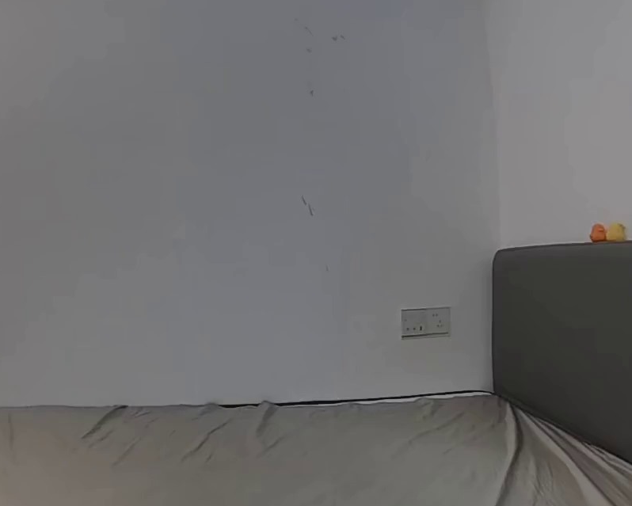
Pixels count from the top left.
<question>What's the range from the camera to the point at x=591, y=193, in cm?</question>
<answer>103</answer>
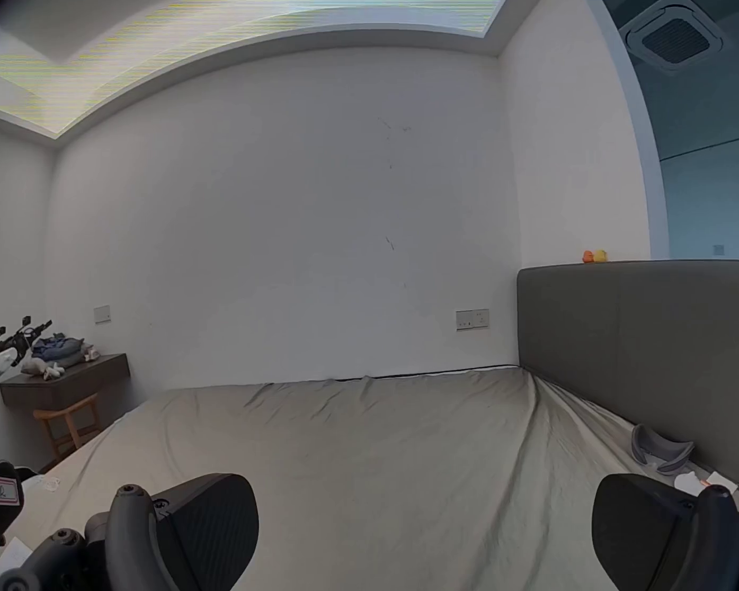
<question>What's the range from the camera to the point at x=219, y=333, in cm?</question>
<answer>145</answer>
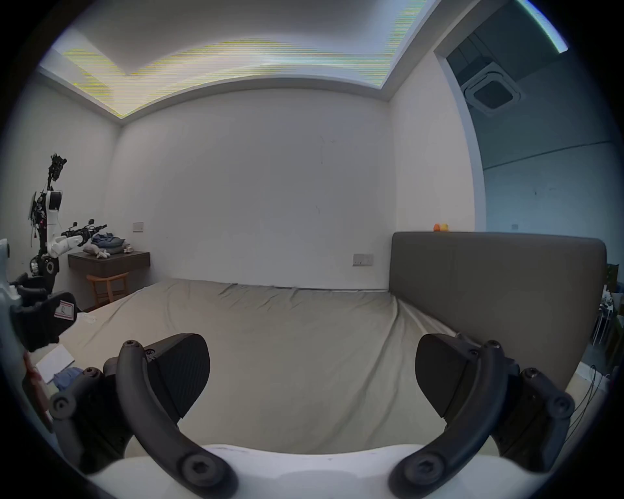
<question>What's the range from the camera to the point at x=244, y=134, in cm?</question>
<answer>134</answer>
